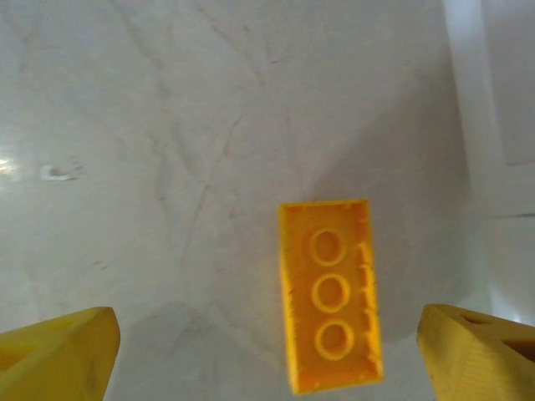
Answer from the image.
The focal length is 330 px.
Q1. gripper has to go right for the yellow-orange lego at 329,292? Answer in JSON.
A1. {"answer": true}

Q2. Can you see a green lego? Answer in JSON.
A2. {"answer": false}

